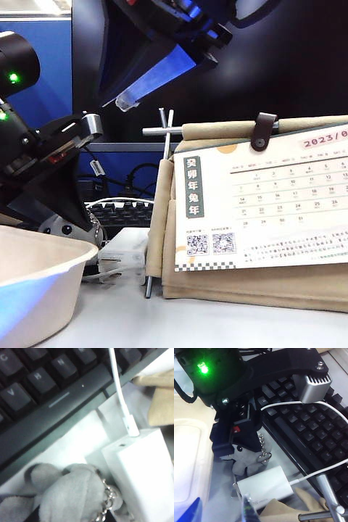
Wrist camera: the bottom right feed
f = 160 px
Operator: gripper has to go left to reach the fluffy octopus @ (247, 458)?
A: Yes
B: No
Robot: B
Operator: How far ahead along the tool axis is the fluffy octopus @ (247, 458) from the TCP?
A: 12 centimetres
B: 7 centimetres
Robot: A
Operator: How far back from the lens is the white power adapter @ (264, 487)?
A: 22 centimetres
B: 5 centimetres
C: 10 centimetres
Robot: A
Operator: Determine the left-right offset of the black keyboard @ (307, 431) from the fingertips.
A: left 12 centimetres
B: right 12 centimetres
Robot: B
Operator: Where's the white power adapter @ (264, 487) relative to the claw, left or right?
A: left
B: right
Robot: B
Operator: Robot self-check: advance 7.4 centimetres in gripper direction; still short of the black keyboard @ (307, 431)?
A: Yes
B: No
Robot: A
